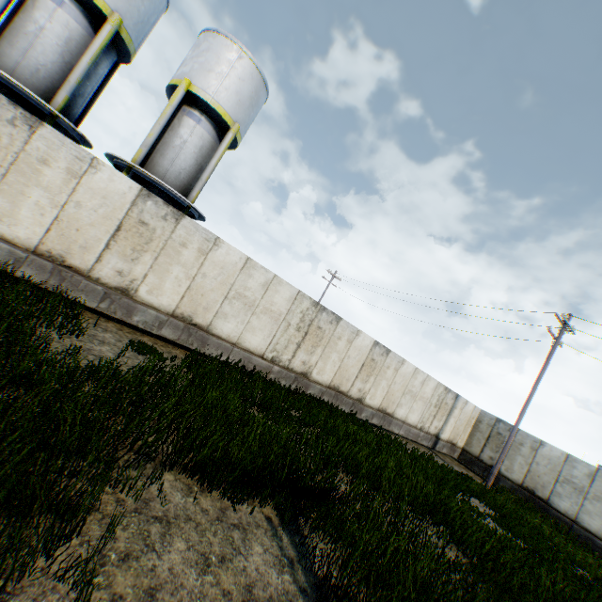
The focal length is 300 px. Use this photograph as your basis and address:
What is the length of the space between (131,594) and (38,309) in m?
5.90

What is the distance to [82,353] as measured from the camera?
19.4ft

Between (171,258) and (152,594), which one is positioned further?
(171,258)

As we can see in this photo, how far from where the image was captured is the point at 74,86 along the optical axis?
11.8m

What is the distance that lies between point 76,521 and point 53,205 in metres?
7.99

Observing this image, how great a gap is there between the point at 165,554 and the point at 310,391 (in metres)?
10.2

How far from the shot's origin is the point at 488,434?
1928 cm

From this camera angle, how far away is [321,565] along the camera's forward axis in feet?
12.8

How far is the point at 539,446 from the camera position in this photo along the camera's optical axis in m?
17.2

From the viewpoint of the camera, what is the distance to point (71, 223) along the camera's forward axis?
7887 mm

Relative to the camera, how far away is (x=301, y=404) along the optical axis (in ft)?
32.8

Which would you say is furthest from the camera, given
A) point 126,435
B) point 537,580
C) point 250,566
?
point 537,580

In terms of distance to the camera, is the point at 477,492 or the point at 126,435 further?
the point at 477,492

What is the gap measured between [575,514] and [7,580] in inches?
874

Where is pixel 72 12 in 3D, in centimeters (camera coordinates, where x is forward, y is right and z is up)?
(1153, -874, 1104)

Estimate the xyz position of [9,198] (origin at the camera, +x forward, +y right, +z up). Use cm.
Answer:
(723, -700, 248)

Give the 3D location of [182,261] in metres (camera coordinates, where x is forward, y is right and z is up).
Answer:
(9.39, -3.68, 1.25)

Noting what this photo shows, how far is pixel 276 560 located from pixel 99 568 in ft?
6.43

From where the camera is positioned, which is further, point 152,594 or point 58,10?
point 58,10

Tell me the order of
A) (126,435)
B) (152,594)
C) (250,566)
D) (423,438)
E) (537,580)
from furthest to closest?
(423,438)
(537,580)
(126,435)
(250,566)
(152,594)

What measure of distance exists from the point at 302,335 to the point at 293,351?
72 cm

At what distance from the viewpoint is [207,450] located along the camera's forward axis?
15.1ft

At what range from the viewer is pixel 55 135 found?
7418 mm
